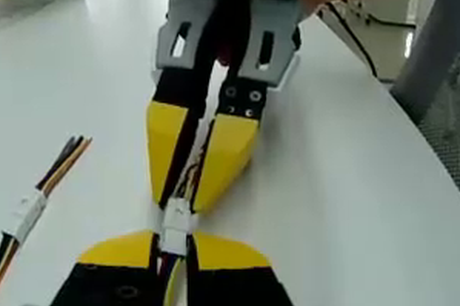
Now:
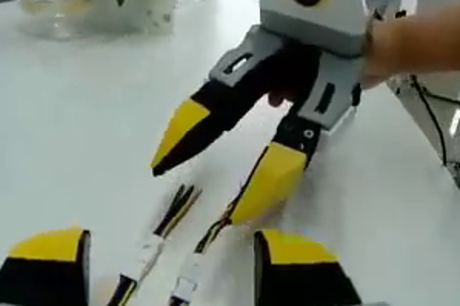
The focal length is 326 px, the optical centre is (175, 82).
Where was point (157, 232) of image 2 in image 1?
[43, 185]
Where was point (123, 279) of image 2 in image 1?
[9, 233]
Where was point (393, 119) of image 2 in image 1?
[314, 40]
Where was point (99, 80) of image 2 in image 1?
[8, 56]
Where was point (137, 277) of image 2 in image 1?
[22, 230]
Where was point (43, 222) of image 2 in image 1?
out of view
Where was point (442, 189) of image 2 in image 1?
[372, 103]
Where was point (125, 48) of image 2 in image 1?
[38, 21]
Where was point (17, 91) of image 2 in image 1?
out of view
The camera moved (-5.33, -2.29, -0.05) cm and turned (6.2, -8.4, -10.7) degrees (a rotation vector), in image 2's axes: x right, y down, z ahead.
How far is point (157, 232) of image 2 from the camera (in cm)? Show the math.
In image 1: (43, 185)
Lens distortion: too large to triangulate
Depth ≈ 18.0 cm
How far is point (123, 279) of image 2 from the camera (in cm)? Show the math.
In image 1: (9, 233)
Lens distortion: too large to triangulate
Depth ≈ 14.4 cm
